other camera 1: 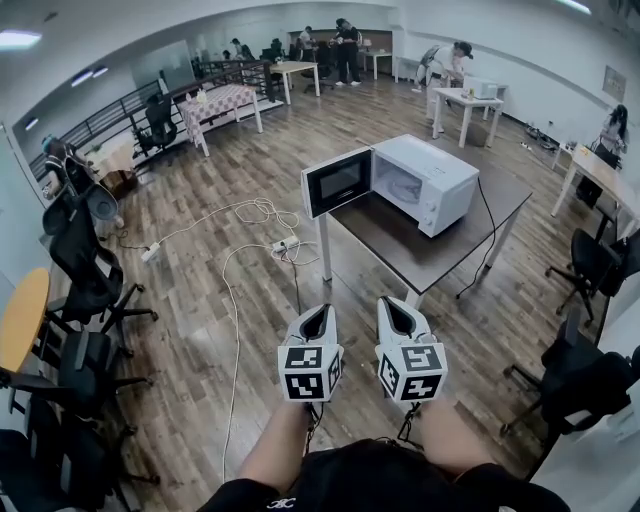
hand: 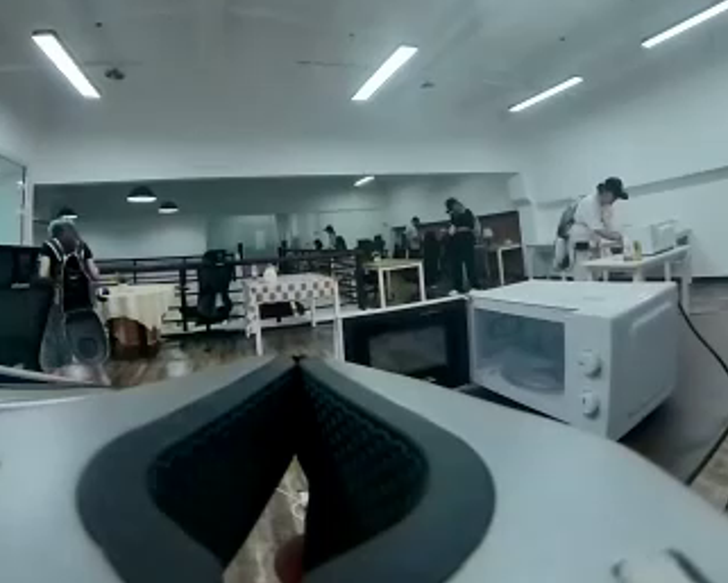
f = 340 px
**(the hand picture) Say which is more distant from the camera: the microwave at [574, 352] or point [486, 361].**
Point [486, 361]

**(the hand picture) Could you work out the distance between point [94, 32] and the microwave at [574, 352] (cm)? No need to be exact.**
Around 467 cm

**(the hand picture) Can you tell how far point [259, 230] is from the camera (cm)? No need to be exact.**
Around 554 cm

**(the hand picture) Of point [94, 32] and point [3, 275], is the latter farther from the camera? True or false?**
False

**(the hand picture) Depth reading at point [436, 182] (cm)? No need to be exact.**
Around 628 cm

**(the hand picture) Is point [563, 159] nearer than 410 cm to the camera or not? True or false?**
False

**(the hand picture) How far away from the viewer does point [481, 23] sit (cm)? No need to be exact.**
Around 314 cm

